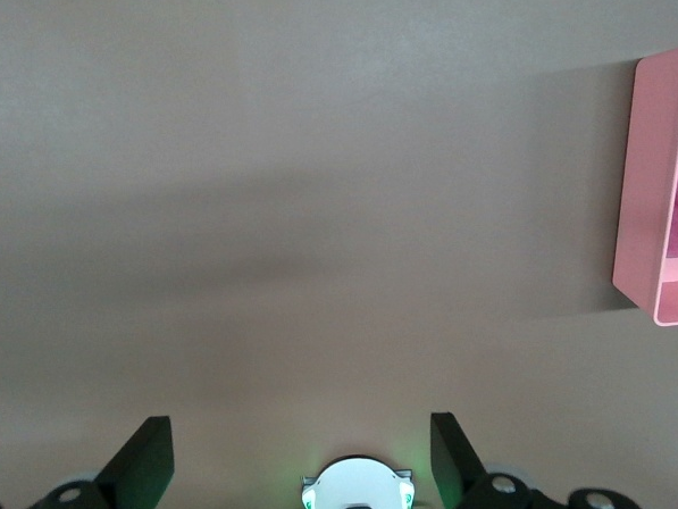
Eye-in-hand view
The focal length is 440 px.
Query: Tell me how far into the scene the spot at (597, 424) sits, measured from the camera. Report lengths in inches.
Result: 27.7 inches
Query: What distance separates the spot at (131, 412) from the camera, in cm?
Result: 68.6 centimetres
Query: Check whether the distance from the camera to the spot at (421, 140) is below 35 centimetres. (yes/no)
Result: no
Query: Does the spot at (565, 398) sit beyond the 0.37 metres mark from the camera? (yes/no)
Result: yes
